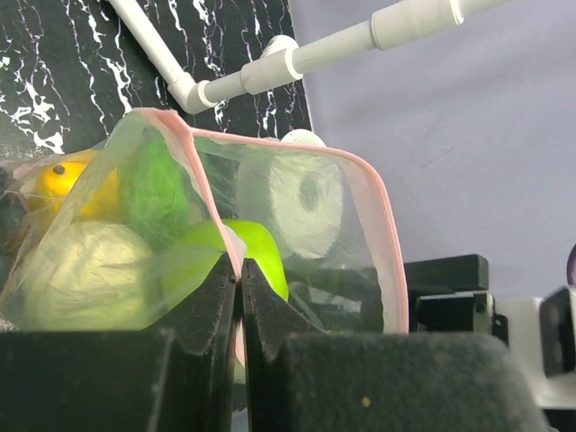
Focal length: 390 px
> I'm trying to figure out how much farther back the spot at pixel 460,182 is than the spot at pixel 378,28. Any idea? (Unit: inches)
13.2 inches
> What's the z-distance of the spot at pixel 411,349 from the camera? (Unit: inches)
1.4 inches
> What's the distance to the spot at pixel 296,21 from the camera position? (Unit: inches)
29.6 inches
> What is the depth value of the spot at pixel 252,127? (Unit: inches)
24.2 inches
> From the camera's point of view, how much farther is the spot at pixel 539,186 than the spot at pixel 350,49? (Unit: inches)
9.9 inches
